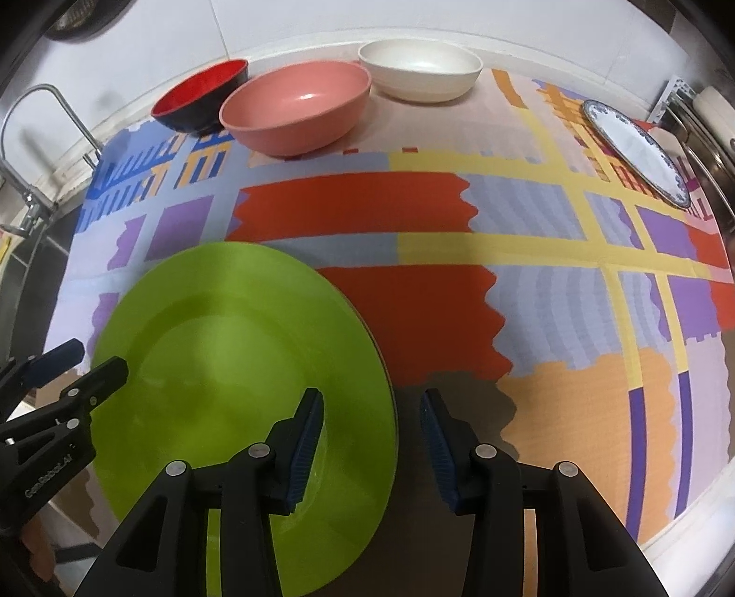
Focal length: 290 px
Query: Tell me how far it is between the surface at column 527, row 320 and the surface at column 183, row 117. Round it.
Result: Around 0.33 meters
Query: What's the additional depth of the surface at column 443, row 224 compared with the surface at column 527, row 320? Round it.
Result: Around 0.03 meters
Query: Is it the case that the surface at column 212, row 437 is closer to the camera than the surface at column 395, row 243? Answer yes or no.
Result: Yes
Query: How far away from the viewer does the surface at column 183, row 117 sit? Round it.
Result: Around 0.19 meters
